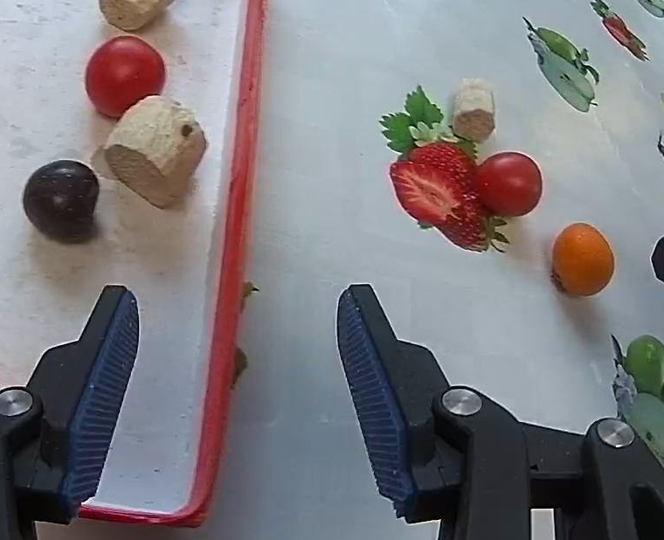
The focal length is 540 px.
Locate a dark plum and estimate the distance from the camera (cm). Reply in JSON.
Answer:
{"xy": [60, 201], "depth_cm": 15.5}

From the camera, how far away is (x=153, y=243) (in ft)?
0.610

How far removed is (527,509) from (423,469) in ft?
0.062

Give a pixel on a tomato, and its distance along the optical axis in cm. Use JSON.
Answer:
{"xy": [126, 77], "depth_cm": 18.1}

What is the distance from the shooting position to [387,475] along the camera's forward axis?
0.087m

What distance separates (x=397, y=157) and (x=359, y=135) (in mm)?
21

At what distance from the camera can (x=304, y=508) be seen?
0.561ft

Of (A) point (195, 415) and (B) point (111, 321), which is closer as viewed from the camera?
(B) point (111, 321)

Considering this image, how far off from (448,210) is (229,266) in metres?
0.122

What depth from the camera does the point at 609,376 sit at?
0.251m

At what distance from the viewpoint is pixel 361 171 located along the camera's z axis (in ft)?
0.787

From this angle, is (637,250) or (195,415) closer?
(195,415)

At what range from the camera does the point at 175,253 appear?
188 mm

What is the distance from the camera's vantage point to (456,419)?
0.084 m

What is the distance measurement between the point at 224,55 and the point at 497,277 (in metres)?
0.167

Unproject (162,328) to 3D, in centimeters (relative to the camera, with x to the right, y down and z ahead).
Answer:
(-5.6, 2.1, 17.6)

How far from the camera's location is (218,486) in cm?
16.4

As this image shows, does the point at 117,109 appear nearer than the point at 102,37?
Yes

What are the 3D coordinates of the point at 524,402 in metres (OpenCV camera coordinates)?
(0.086, 0.061, 0.223)
